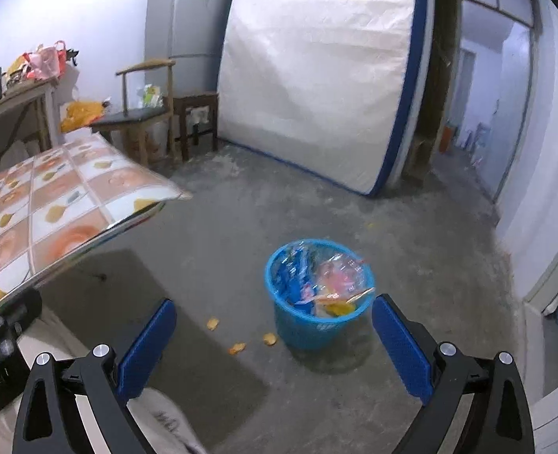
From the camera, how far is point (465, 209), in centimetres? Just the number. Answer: 145.4
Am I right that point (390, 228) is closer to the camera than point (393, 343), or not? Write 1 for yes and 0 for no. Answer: 0
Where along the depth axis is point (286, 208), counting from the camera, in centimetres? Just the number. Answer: 116.1
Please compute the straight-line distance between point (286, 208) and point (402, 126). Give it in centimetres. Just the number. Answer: 79.9
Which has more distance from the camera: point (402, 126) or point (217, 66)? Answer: point (217, 66)
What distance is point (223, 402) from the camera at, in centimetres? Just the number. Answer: 45.5
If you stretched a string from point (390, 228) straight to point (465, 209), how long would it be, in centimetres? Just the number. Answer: 95.7
